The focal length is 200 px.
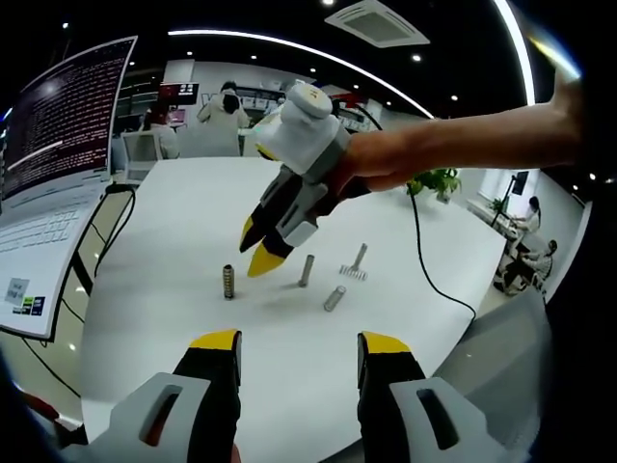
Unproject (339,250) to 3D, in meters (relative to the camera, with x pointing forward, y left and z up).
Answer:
(0.438, -0.078, -0.022)

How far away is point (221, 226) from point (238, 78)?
5.978 metres

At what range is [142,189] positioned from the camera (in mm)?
507

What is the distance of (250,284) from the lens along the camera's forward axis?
0.305 meters

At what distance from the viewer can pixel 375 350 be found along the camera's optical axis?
0.083m

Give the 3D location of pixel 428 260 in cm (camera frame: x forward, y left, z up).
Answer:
(48.1, -34.0, -5.6)

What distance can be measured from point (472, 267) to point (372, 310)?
1.651ft

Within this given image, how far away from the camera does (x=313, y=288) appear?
0.324 meters

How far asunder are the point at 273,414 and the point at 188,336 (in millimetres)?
137

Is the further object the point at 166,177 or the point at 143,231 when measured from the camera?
the point at 166,177

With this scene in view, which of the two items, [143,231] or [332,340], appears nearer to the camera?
[332,340]

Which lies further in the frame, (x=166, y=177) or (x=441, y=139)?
(x=166, y=177)

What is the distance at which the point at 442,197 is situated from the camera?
4.228ft

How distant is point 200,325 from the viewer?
221 millimetres

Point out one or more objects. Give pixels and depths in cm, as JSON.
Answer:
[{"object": "pin", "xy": [228, 282], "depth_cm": 25.1}]

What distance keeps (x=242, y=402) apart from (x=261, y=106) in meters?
5.894

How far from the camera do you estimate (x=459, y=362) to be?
0.225 m

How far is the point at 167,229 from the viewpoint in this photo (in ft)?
1.215
